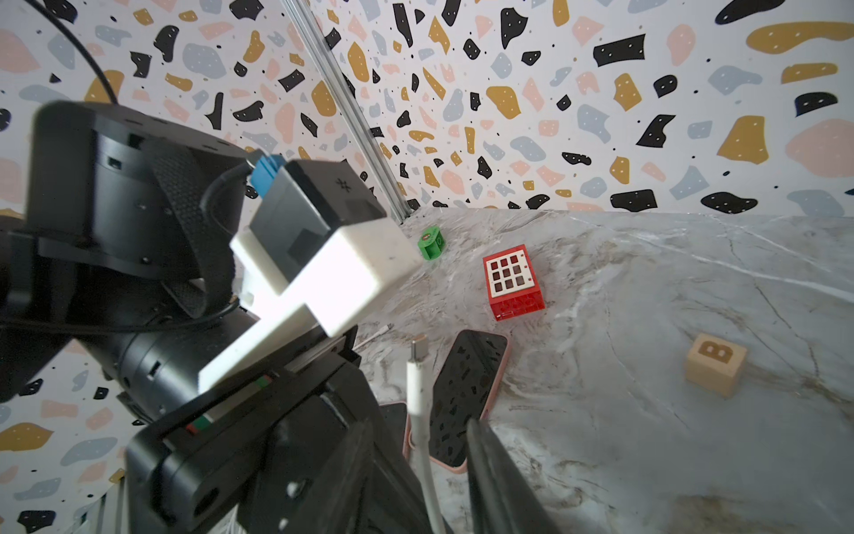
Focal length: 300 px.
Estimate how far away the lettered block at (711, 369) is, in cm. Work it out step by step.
Actual size ≈ 4.1 cm
Opposite edges: (705, 388), (722, 339)
Size in the image = √((722 - 705)² + (388 - 339)²) = 52 px
Depth = focal length × actual size / size in the image = 300 × 4.1 / 52 = 23.7 cm
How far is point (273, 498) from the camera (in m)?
0.113
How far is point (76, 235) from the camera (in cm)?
12.7
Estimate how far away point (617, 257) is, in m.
0.388
